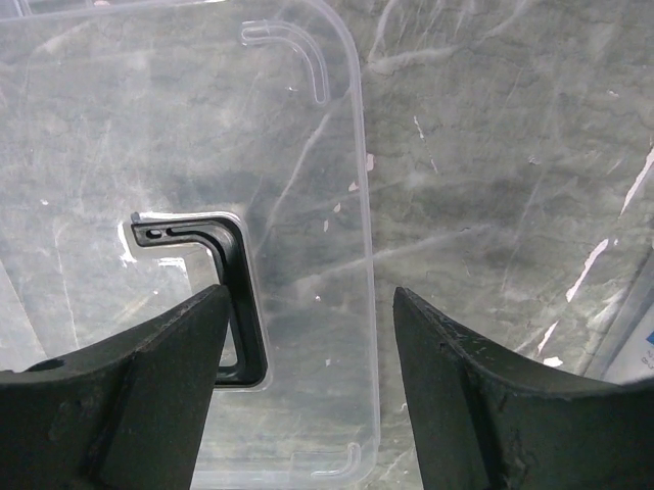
[request] Depth reading at the surface at column 77, row 200? Answer in inches. Just the number.
[reply] 7
[request] closer to camera: the surface at column 283, row 378 or the surface at column 158, row 17?
[reply] surface at column 158, row 17
[request] Next: the surface at column 199, row 102 or the surface at column 569, row 312, which is closer to the camera?
[reply] surface at column 199, row 102
[request] Range to the surface at column 353, row 320? Answer in inches. Just the number.
[reply] 7
[request] Give me the depth of the surface at column 144, row 57. Answer in inches. Just the number.
[reply] 6
